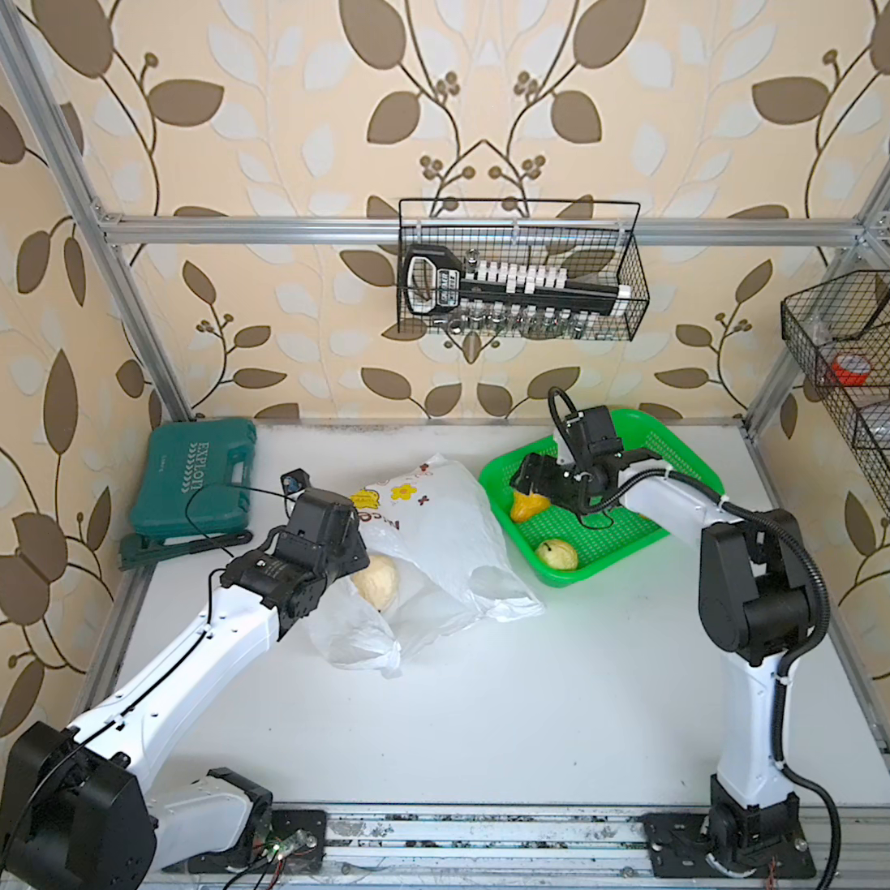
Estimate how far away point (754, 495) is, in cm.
114.0
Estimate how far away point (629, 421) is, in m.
1.124
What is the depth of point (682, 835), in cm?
75.6
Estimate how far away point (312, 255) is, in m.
0.989
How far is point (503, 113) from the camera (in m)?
0.826
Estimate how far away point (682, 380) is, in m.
1.199
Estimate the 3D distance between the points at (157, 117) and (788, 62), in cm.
85.6
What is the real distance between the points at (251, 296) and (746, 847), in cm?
106.8
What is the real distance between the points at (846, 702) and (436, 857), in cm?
63.7
